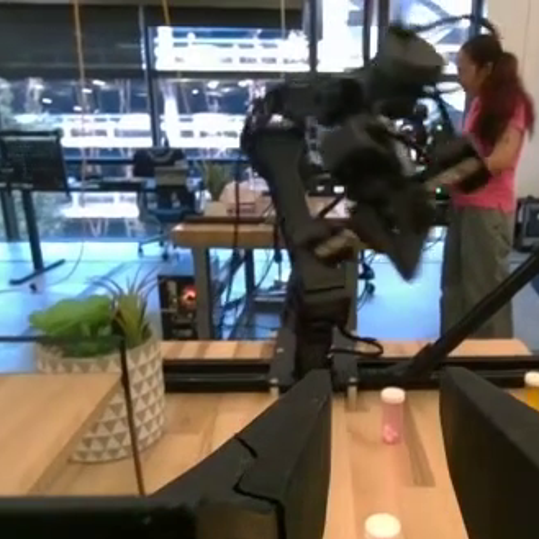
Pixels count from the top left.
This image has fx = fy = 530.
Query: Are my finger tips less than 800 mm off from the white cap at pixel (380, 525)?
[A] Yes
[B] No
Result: A
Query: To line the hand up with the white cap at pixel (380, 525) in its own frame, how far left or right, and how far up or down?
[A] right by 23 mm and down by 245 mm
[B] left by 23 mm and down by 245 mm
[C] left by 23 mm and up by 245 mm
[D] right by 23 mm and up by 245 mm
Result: A
